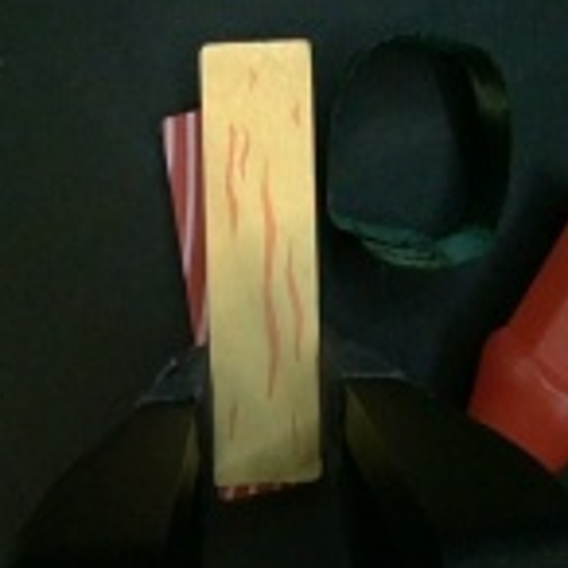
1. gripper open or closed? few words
Partly open, fingers around the block
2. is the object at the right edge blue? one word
Red
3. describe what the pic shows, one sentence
A wrist-camera view of a dark surface with a yellowish block with reddish wavy streaks between two dark gripper fingers, a red-and-white striped piece behind it, a dark green ring and part of a red object at the right.
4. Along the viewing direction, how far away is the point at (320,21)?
roughly 15.3 centimetres
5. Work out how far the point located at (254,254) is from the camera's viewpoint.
roughly 12.8 centimetres
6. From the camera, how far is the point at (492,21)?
roughly 15.4 centimetres
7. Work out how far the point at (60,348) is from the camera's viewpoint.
roughly 15.8 centimetres
